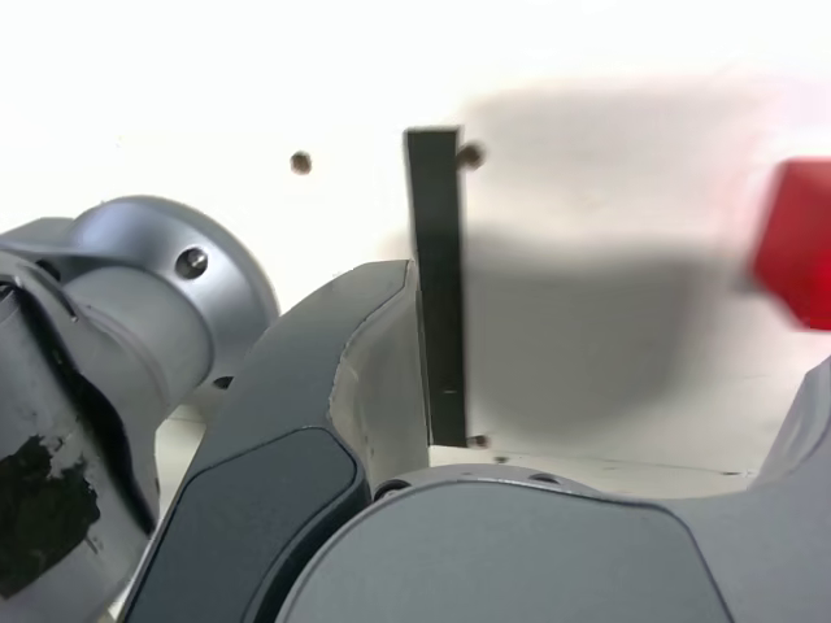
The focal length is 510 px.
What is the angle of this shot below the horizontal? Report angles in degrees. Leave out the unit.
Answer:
58
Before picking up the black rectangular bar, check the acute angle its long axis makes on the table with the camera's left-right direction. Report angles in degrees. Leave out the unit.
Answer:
86
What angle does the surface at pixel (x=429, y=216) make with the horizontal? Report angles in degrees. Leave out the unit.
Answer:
0
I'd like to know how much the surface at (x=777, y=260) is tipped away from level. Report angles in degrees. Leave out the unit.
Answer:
87
